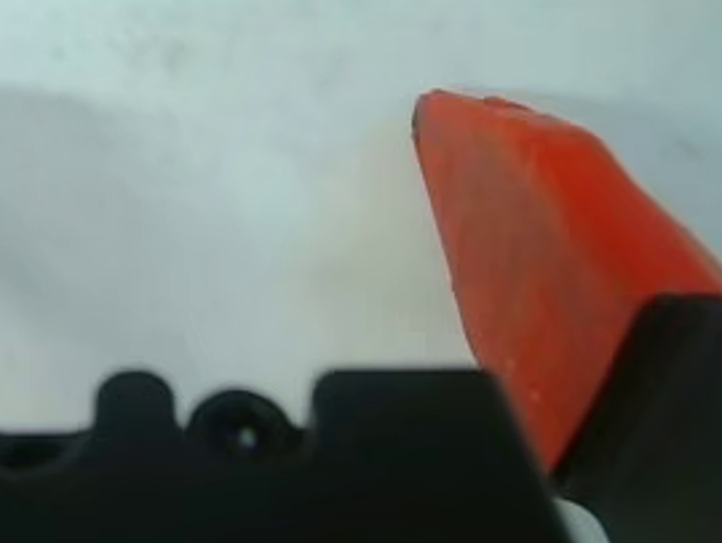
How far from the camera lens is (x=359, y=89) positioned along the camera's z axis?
0.13m

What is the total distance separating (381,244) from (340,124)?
19mm

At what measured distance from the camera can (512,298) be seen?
0.10 metres

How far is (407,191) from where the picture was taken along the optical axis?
12.7 centimetres

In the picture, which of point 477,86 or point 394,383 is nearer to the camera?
point 394,383

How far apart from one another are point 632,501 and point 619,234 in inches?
1.04

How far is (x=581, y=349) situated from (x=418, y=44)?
5.7 cm

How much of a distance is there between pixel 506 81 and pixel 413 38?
15 millimetres

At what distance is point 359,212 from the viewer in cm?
12.6

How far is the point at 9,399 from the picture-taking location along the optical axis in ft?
0.40

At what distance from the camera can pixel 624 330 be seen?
0.275ft

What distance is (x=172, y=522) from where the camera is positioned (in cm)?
5.0

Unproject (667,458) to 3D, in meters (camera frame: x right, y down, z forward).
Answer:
(0.027, 0.017, 0.088)

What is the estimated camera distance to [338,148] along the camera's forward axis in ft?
0.41

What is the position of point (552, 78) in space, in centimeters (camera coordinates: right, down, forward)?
(2.7, -2.8, 12.8)

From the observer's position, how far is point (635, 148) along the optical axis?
0.13m

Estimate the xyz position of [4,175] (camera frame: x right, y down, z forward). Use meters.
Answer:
(-0.057, -0.015, 0.121)

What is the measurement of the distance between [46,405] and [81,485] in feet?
0.26

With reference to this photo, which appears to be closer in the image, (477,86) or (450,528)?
(450,528)
